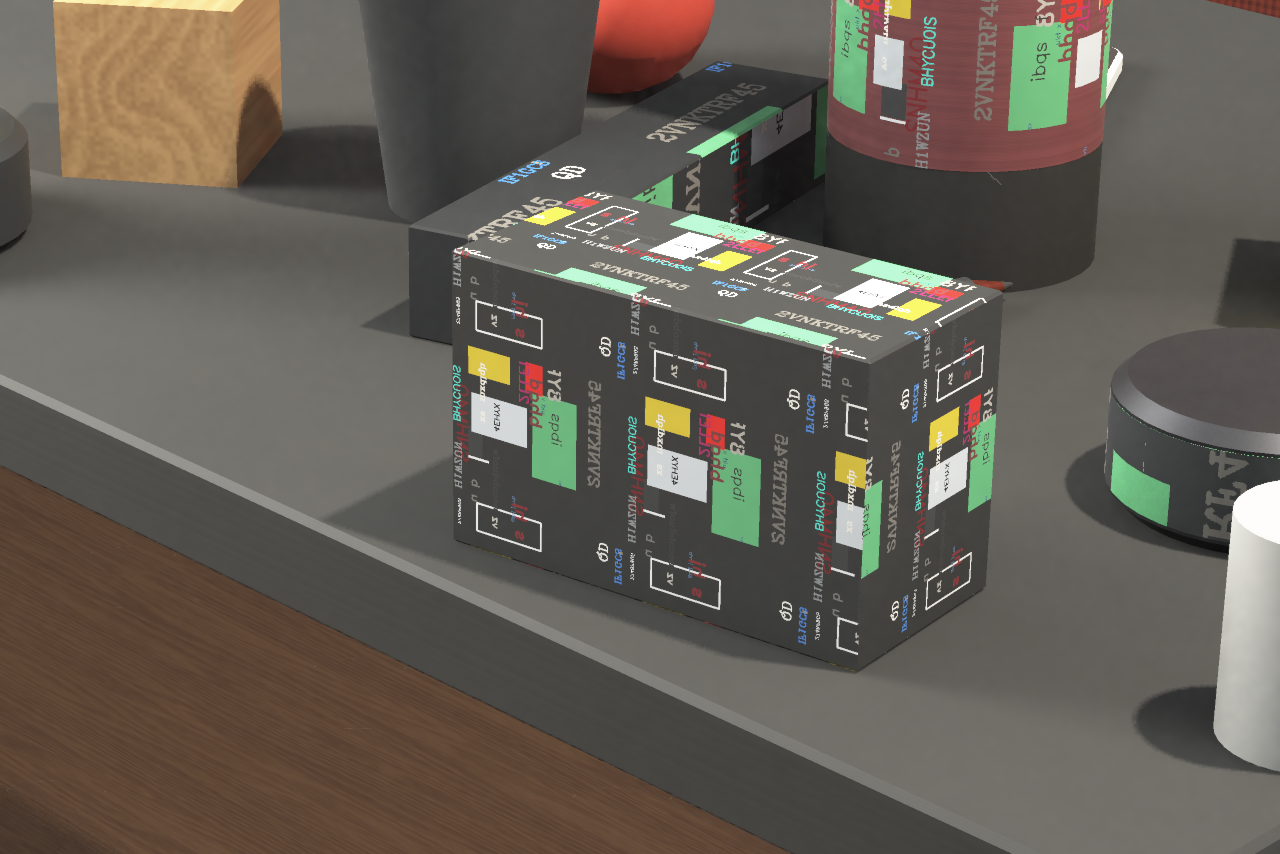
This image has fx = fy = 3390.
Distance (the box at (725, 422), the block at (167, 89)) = 38.2 cm
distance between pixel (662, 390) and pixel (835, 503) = 5.3 cm
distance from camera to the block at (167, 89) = 113.2 cm
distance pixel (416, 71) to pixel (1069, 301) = 22.0 cm
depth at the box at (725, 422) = 81.3 cm
